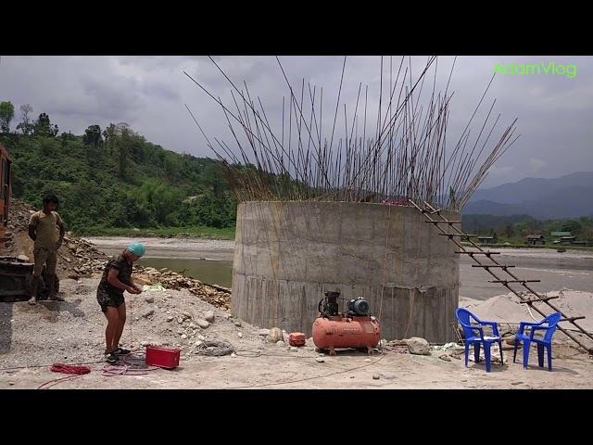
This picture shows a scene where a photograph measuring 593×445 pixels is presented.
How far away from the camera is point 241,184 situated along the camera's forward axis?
9383mm

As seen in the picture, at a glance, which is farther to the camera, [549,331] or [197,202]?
[197,202]

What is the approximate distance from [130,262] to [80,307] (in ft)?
6.97

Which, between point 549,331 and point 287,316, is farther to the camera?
point 287,316

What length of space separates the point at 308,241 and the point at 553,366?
3943 mm

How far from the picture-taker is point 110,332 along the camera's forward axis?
6242 mm

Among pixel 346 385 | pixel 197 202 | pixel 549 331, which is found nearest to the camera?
pixel 346 385

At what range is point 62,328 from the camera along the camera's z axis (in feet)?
23.6

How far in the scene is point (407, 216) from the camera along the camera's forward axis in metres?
8.22

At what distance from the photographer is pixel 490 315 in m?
11.5

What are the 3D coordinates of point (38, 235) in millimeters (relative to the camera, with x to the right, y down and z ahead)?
(-3858, 201, 7715)

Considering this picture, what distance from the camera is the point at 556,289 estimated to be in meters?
18.7

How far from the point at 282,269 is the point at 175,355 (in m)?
2.58

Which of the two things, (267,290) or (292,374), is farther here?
(267,290)

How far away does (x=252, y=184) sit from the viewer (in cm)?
918

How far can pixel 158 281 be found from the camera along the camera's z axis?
1240 cm

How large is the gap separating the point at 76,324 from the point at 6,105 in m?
61.4

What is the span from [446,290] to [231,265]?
18497 millimetres

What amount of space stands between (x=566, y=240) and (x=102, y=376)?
193 feet

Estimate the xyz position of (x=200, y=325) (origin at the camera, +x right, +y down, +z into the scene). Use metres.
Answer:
(-1.45, 1.56, 7.80)

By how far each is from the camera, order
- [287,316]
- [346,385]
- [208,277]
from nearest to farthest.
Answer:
[346,385] < [287,316] < [208,277]

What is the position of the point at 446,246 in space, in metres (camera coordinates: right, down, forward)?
(2.47, 0.39, 8.52)

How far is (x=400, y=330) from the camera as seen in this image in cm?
808
